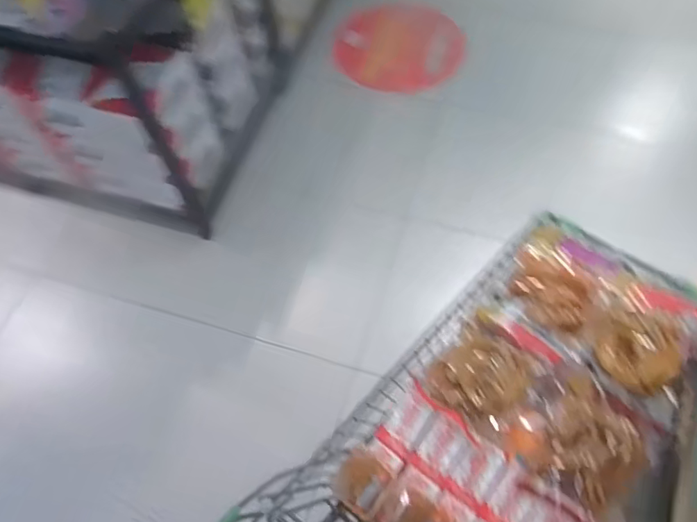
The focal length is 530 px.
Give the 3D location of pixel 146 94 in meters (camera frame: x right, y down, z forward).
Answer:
(-0.534, -0.440, 1.416)

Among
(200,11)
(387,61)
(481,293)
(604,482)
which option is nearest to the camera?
(604,482)

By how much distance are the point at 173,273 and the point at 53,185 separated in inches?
18.89

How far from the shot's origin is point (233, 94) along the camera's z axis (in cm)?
184.2

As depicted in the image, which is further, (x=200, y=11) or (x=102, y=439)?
(x=102, y=439)

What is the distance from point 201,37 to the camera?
1.61m

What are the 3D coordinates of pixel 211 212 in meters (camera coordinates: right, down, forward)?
(-0.496, -0.175, 1.935)

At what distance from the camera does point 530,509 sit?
839 millimetres

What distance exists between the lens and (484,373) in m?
0.92

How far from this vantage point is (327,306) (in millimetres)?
1943

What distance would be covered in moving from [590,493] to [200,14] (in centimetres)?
149.7

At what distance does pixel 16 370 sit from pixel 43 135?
761mm

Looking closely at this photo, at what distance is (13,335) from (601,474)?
1747mm

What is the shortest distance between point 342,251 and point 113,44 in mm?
1002

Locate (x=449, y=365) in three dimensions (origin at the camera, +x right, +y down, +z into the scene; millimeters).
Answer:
(176, 182, 931)

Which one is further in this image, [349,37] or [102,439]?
[349,37]

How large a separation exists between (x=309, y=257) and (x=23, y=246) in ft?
3.21

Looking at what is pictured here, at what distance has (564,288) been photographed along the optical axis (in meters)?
0.96

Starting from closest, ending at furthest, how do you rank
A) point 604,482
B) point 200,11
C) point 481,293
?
point 604,482 < point 481,293 < point 200,11

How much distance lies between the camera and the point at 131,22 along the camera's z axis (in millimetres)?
1329

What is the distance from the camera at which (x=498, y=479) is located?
865mm

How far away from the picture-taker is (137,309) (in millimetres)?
1865
